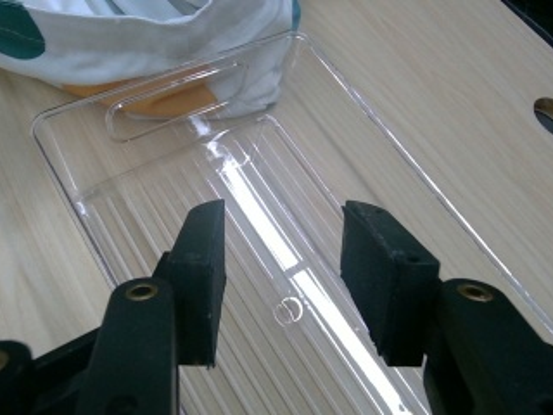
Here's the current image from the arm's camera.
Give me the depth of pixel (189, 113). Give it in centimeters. 25.9 cm
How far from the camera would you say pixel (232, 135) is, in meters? 0.271 m
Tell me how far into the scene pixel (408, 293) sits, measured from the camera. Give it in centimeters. 7.6 cm
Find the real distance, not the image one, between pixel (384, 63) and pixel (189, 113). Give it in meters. 0.191 m
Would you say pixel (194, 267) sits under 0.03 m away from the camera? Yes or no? no
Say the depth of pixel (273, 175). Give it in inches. 10.5 in
